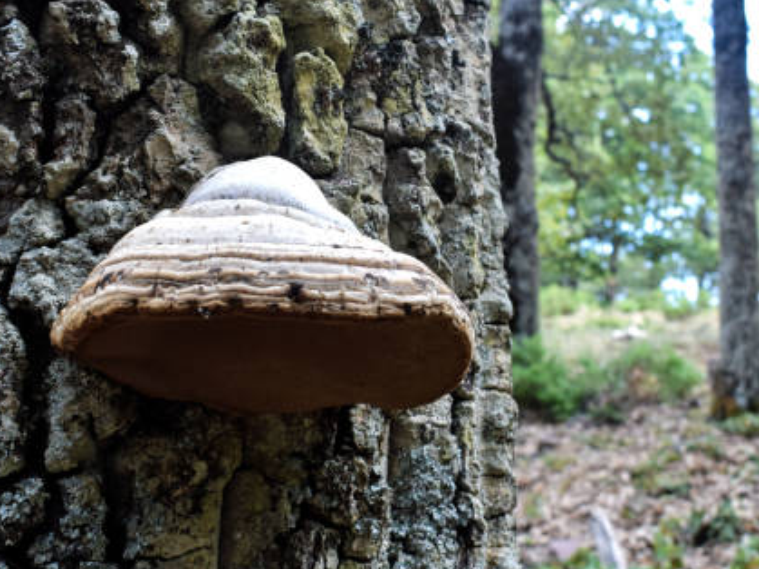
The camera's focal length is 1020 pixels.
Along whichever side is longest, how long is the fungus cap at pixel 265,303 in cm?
18.0cm

